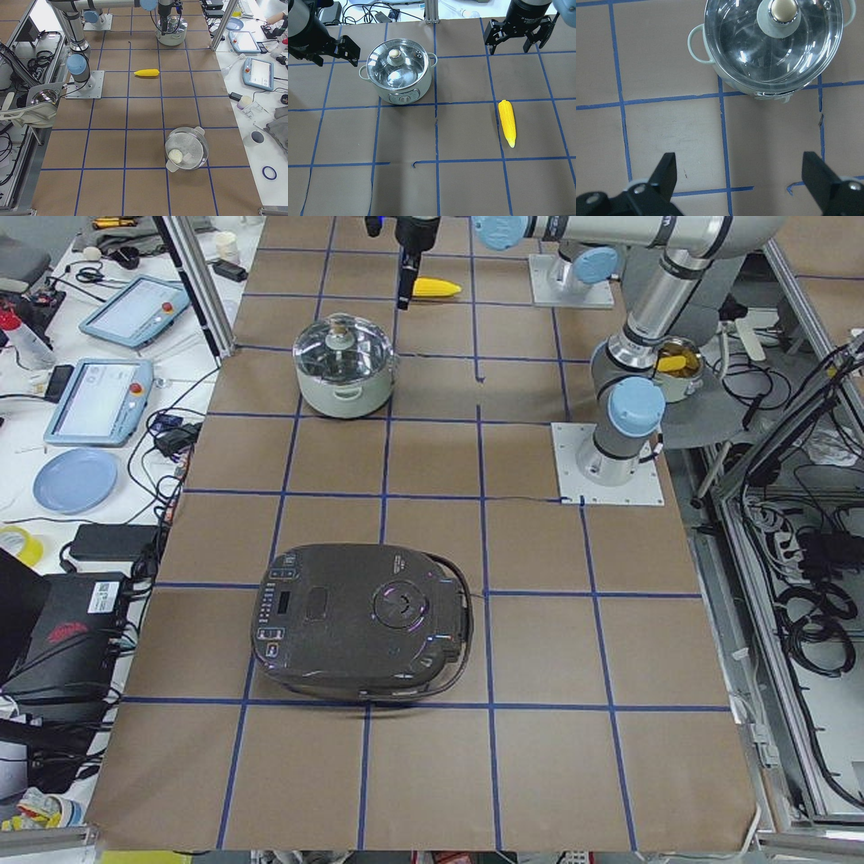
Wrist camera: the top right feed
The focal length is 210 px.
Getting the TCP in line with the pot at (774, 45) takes 3.5 inches to the right and 4.3 inches up.
